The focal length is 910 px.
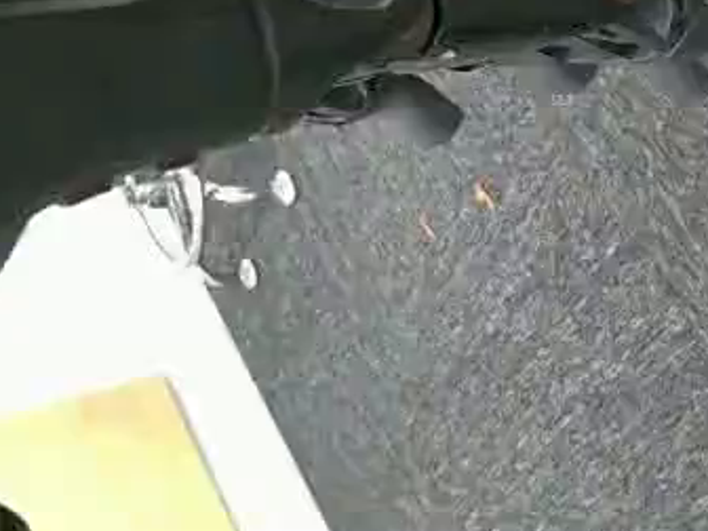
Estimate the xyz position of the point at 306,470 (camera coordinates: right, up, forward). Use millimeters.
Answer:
(-55, -259, 1167)

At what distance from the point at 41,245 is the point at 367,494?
523mm

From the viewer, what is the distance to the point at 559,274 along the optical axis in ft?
2.333

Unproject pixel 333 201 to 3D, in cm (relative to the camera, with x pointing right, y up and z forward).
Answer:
(-1.6, 6.8, 100.1)

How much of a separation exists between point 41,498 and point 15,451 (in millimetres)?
62

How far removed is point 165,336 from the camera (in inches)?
48.63

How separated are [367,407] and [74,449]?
365 millimetres

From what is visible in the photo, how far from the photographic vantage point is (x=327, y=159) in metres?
0.997

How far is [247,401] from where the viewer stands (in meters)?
1.226

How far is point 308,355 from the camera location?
111.3cm

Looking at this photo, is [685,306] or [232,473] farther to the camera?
[232,473]

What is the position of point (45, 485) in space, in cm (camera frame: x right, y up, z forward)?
(-34.0, -25.3, 111.8)

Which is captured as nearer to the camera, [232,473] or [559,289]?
[559,289]

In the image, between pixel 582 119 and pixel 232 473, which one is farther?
pixel 232 473

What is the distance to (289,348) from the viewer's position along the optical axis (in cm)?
114.8

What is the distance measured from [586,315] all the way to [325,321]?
0.423m

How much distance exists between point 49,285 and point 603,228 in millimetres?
785

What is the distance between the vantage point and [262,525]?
1.154m

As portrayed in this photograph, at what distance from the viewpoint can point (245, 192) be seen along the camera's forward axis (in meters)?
1.177

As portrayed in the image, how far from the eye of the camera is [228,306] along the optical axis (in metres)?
1.284

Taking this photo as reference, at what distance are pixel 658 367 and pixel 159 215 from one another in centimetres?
79.1
